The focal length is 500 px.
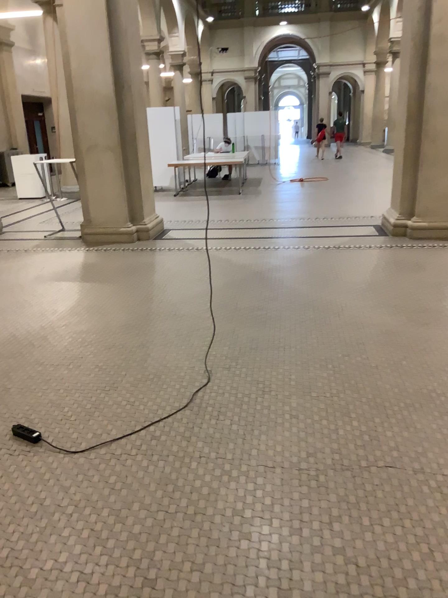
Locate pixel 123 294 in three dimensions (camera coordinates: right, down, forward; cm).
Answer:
(-93, 2, 468)

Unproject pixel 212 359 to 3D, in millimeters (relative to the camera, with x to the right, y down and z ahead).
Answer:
(-71, 449, 3334)

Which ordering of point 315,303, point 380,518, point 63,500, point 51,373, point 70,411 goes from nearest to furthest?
point 380,518
point 63,500
point 70,411
point 51,373
point 315,303

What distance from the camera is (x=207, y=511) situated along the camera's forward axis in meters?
2.04

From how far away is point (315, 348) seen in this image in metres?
3.44

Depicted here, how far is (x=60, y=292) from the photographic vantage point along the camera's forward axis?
4.83 meters

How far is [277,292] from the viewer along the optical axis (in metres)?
4.57

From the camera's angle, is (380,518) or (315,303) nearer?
(380,518)

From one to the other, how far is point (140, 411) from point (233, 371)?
0.68 meters

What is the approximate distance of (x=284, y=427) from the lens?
8.45ft

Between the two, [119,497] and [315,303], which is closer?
[119,497]

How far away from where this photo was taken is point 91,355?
3.48 meters

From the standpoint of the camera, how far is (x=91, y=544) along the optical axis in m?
1.90

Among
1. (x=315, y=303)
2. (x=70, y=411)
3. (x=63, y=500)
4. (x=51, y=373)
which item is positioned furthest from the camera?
(x=315, y=303)

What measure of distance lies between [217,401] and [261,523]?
93cm

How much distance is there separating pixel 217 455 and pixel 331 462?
21.0 inches

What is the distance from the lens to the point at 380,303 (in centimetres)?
417

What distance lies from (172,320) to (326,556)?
96.4 inches

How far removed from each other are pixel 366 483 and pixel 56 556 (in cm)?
129

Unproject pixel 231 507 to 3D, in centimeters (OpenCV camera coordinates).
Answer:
(3, 88, 206)

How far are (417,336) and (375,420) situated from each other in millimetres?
1158

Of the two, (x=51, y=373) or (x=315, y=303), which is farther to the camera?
(x=315, y=303)

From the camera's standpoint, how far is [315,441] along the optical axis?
2453 mm
